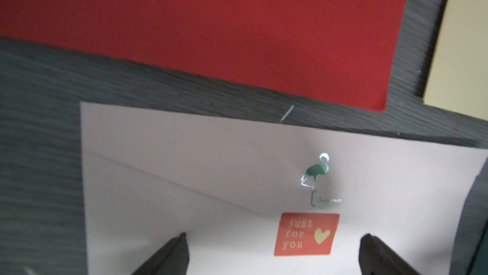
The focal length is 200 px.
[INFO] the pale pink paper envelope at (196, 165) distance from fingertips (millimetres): 51
